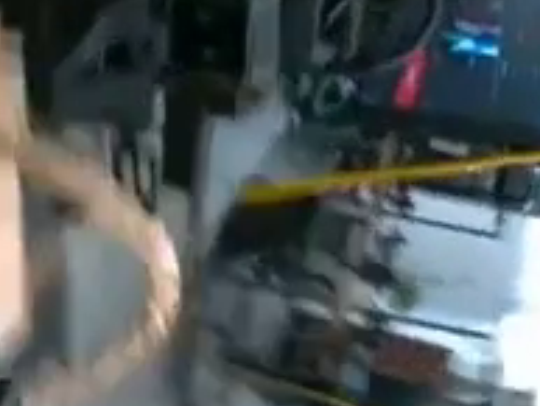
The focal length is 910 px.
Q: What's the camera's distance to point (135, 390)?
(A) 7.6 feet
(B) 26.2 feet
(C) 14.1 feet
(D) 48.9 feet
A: C
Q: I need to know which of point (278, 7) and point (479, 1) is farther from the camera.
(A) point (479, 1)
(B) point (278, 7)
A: A
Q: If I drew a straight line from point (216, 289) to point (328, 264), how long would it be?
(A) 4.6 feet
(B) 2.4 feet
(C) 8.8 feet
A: B
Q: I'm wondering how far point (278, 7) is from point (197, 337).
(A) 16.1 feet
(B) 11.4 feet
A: A
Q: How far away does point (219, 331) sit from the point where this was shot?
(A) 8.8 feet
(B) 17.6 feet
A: B
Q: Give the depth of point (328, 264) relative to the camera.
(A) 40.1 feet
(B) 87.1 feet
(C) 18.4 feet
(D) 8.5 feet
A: C
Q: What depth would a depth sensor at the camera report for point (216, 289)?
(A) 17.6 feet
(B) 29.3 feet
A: A
